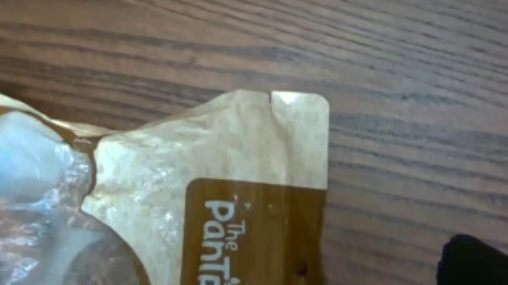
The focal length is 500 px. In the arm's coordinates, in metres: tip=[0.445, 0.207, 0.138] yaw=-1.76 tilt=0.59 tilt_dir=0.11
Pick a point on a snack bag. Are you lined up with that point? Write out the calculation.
Snack bag: pixel (130, 238)
Where the gripper would land: (257, 195)
Offset right in the image ≈ -0.052 m
Offset up in the image ≈ -0.017 m
Image right, in the arm's axes = (cos(yaw), sin(yaw)) = (cos(-1.76), sin(-1.76)) = (-0.188, -0.982)
Image up, in the arm's axes = (-sin(yaw), cos(yaw)) = (0.982, -0.188)
Move = offset right × image right + offset up × image up = -0.052 × (-0.188, -0.982) + (-0.017) × (0.982, -0.188) = (-0.007, 0.054) m
Target = tip + move = (0.445, 0.207) + (-0.007, 0.054) = (0.438, 0.261) m
Length of the move = √((-0.007)² + 0.054²) = 0.054 m
Lined up (within 0.02 m)? 0.054 ≥ 0.02, so no
